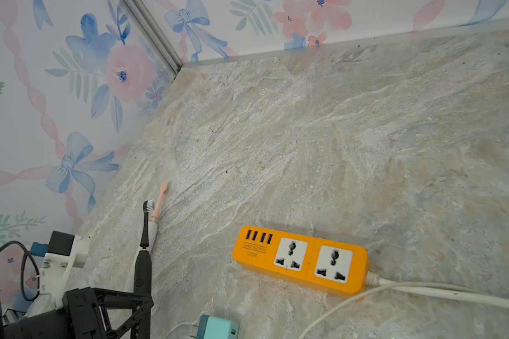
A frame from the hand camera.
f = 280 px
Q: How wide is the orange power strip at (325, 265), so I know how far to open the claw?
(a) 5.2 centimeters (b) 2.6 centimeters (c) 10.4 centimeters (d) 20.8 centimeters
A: a
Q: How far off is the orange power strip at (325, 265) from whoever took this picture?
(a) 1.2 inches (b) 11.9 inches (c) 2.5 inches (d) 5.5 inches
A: b
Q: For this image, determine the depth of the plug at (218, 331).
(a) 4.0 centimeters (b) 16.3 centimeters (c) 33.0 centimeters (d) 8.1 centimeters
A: c
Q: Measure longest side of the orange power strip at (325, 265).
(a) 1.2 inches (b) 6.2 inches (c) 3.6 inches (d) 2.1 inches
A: b
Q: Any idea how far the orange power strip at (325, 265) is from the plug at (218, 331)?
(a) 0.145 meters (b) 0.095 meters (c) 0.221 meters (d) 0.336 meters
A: a
